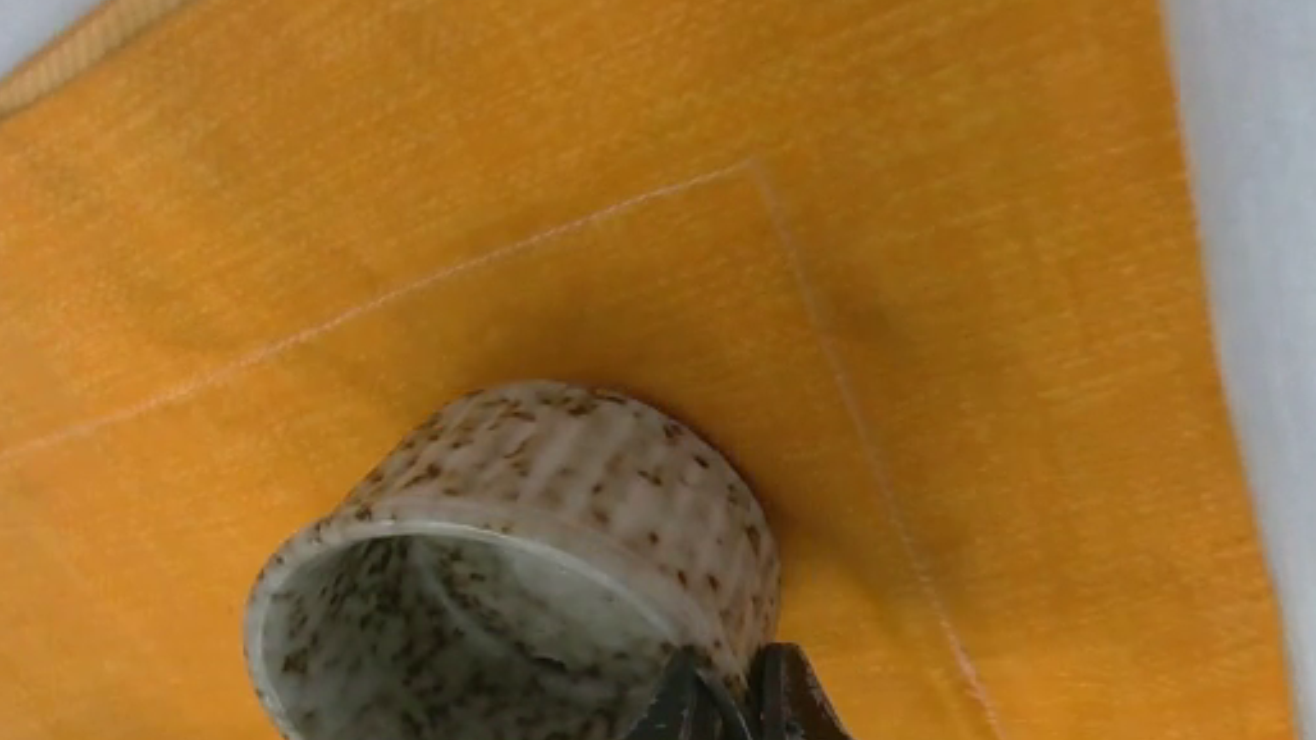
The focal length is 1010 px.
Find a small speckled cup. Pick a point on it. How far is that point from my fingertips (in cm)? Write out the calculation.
Where the fingertips would meet: pixel (745, 657), depth ≈ 14.9 cm
Small speckled cup: pixel (472, 628), depth ≈ 16.7 cm
Forward = object depth - fingertip depth = 16.7 - 14.9 = 1.8 cm
Right of the fingertips ≈ -4.6 cm
Down from the fingertips ≈ -0.2 cm
Straight-line distance = sqrt(forward^2 + right^2 + down^2) = sqrt(1.8^2 + (-4.6)^2 + (-0.2)^2) = 4.9 cm
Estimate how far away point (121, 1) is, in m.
0.130
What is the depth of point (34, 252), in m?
0.161
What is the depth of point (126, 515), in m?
0.196
